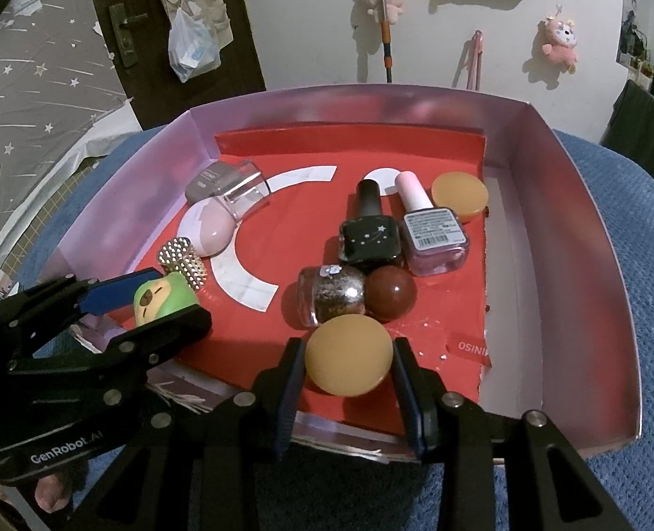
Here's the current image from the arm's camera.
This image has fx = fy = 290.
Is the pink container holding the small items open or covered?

The pink container is open at the top.

Distance of the tan disc at pixel <458, 193> relative to the tan round ball at pixel <349, 355>?

122 mm.

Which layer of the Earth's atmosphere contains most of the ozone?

The stratosphere

Is the tan round ball at pixel <349, 355> nearer the camera than the tan disc at pixel <458, 193> is? (yes/no)

Yes.

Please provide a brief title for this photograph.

Robotic Grippers over a Tray of Cosmetics

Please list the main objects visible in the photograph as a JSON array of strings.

["pink tray with red lining", "black nail polish bottle", "pink-capped nail polish bottle", "glittery bottle", "brown ball", "two tan round objects", "pink egg-shaped object", "clear container with a grey part", "studded metallic object", "green object with a face", "black gripper jaws", "blue textured fabric", "door with a handle"]

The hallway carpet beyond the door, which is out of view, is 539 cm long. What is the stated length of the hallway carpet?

The hallway carpet is stated to be 539 cm long.

